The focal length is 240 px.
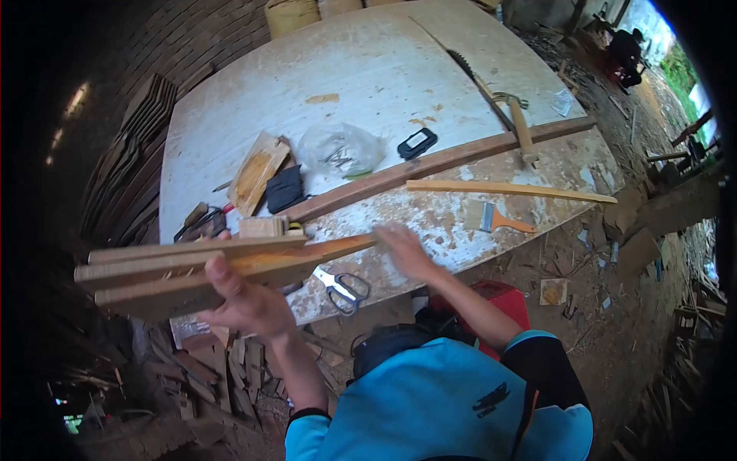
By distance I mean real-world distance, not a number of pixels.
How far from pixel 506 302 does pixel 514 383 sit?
59.5 centimetres

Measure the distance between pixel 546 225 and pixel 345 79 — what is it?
2.455ft

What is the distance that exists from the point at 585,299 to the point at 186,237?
7.598 feet

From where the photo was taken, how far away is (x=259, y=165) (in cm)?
55.8

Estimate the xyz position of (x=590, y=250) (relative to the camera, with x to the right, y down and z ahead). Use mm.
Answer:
(1700, 95, 1245)

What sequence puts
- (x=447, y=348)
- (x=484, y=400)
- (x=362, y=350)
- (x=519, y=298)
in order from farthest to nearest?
1. (x=519, y=298)
2. (x=362, y=350)
3. (x=447, y=348)
4. (x=484, y=400)

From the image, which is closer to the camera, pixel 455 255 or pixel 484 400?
pixel 484 400

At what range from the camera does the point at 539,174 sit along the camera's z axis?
52.1 centimetres

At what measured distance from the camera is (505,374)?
207mm

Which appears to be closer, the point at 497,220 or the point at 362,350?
the point at 362,350

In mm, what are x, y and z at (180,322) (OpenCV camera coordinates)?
(-709, 310, 611)

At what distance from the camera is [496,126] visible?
554mm

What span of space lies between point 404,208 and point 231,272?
0.454 meters

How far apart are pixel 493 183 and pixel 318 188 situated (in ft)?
1.443

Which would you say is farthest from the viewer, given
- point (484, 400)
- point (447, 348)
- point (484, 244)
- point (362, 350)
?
point (484, 244)

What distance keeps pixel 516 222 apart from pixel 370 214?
358mm

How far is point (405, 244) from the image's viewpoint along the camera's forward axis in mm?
447

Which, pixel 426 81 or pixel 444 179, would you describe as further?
pixel 426 81

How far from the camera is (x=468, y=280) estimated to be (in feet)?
4.179

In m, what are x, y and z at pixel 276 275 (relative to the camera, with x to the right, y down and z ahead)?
(-0.093, 0.036, 0.212)

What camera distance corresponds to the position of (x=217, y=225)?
1.916 feet

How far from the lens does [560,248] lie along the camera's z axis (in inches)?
47.72

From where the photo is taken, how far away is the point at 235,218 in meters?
0.595
